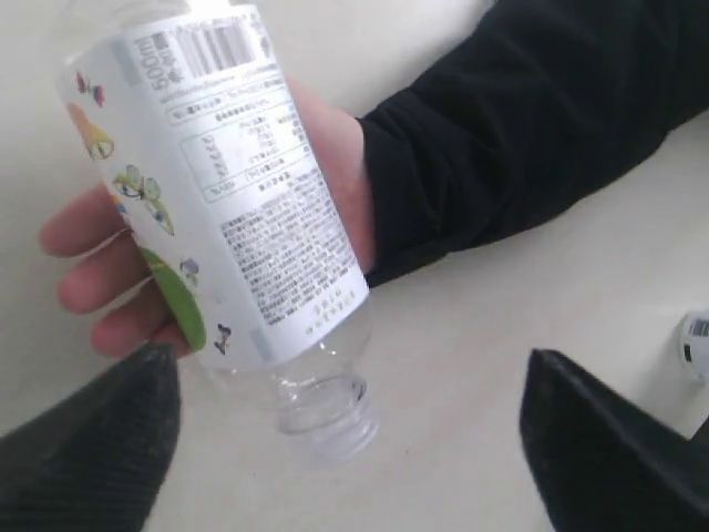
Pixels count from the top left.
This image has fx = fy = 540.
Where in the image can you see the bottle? column 223, row 188
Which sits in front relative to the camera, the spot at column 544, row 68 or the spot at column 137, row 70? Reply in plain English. the spot at column 137, row 70
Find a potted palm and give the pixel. I don't see the potted palm anywhere in the frame.
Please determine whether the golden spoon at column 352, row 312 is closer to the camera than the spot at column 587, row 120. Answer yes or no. The camera can't see the golden spoon from here.
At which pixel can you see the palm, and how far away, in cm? column 334, row 166, 21.8cm
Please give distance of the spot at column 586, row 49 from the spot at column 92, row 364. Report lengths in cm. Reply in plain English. Looks like 27.0cm.
